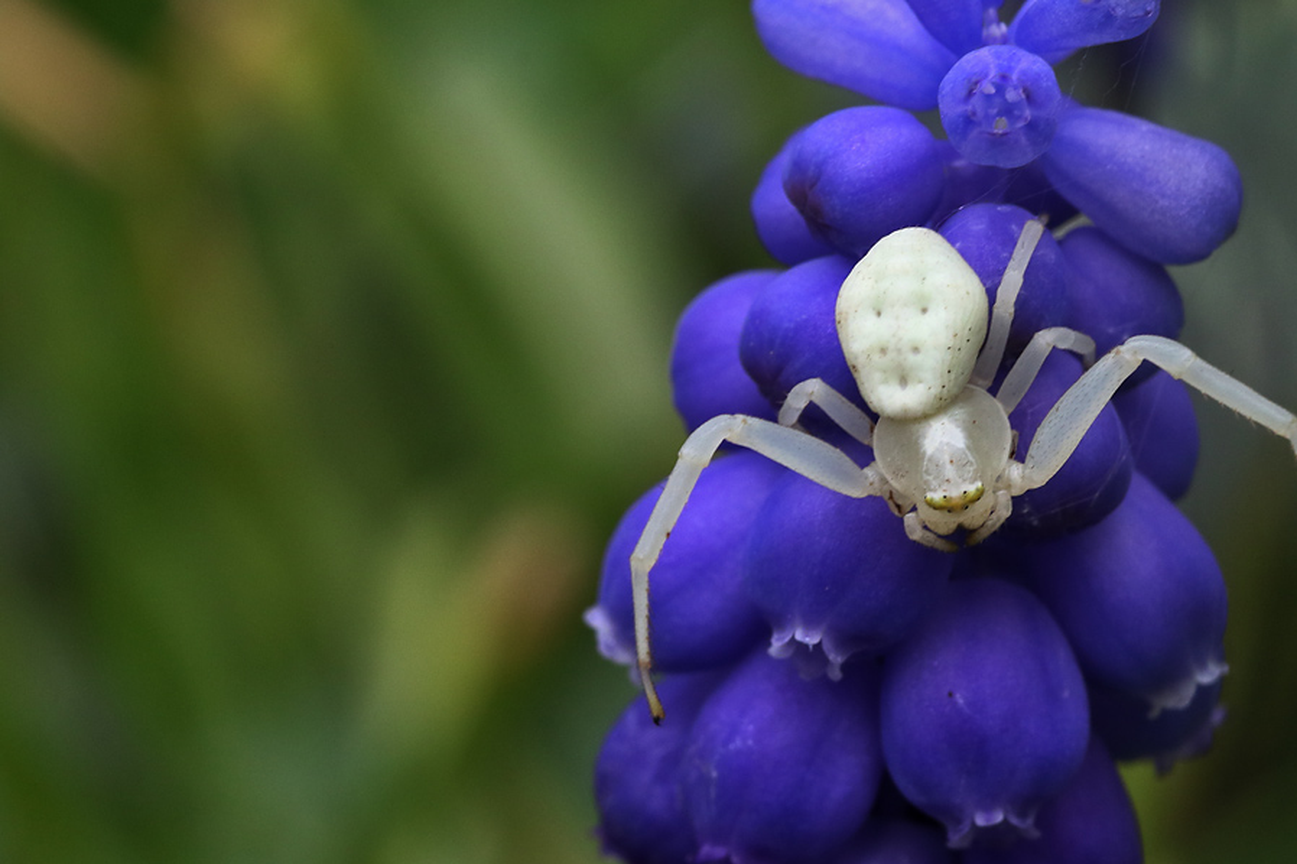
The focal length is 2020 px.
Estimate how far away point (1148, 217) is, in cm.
4.5
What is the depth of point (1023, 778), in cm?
4.5
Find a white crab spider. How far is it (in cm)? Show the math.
Position in the image: (943, 406)
Edges: (678, 458), (1278, 406)
Apparent size = sqrt((1278 - 678)^2 + (458 - 406)^2) = 602 px
Real size ≈ 1.4 cm
Depth = focal length * real size / apparent size = 2020 * 1.4 / 602 = 4.7 cm
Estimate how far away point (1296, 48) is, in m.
0.048
